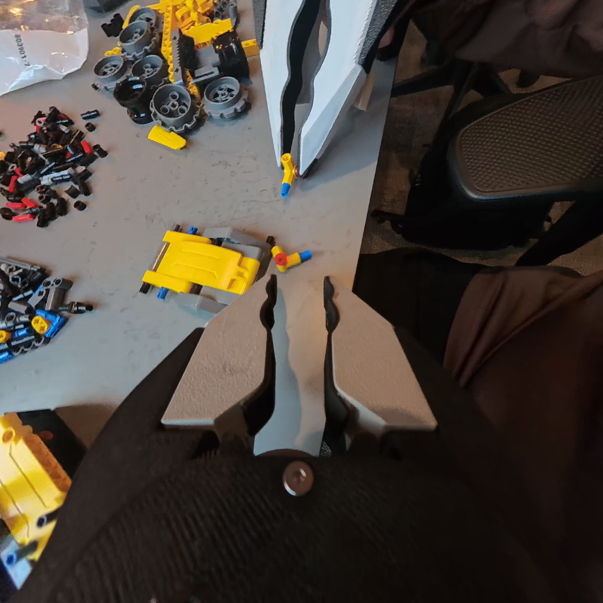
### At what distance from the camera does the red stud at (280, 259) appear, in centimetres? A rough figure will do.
16 centimetres

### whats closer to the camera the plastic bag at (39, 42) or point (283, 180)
point (283, 180)

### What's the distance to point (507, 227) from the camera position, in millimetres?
694 millimetres

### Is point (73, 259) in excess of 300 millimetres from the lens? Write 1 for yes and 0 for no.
0

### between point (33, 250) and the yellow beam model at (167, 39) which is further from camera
the yellow beam model at (167, 39)

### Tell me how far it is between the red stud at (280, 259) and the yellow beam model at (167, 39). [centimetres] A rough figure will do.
25 centimetres

